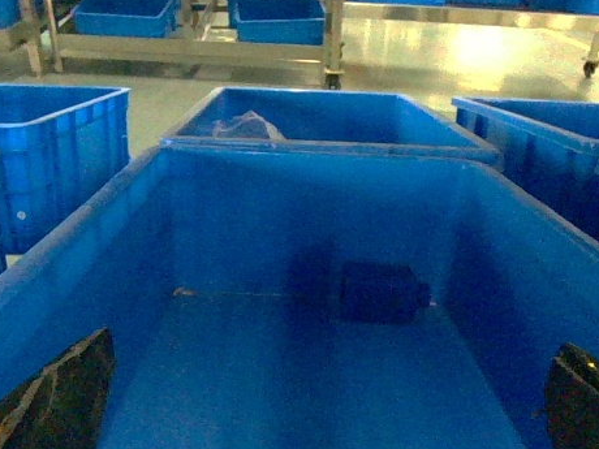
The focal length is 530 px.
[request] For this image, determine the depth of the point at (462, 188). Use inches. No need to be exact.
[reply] 20 in.
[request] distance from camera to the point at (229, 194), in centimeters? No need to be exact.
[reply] 52 cm.
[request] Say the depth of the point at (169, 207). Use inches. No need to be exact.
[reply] 20 in.
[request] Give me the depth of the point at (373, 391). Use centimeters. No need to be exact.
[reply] 42 cm.
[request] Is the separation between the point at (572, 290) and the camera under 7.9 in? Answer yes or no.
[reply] No.
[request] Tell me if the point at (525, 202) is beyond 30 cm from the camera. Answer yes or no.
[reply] Yes.
